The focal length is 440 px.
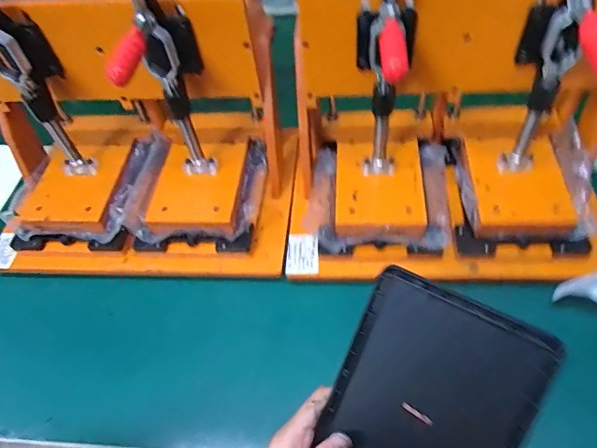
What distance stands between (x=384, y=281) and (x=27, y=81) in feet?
1.459

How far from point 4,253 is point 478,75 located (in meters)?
0.607

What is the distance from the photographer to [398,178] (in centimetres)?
53.5

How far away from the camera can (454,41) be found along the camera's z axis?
0.449m

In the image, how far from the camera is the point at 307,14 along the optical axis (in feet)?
1.436

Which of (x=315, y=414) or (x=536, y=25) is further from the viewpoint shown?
(x=536, y=25)

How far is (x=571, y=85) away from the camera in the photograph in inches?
20.88

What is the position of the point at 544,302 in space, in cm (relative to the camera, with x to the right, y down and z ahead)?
(27.9, 9.0, 47.9)

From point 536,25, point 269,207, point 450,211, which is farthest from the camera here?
point 269,207

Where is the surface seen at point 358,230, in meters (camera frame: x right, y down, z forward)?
(0.069, 0.008, 0.495)

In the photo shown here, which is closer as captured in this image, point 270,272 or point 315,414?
point 315,414

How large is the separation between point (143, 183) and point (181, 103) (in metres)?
0.132

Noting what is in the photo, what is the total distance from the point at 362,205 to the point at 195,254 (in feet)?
0.686

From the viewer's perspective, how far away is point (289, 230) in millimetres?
556

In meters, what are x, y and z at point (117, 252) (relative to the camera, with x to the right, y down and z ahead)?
(-0.223, 0.037, 0.551)

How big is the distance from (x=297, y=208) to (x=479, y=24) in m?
0.280

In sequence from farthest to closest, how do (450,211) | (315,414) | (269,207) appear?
(269,207) → (450,211) → (315,414)

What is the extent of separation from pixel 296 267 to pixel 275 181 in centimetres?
13.1

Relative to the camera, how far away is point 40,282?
1.837 ft

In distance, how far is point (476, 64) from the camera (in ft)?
1.524

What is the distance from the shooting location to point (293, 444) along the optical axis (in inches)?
11.37

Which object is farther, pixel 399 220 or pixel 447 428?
pixel 399 220

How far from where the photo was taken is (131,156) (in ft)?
2.016
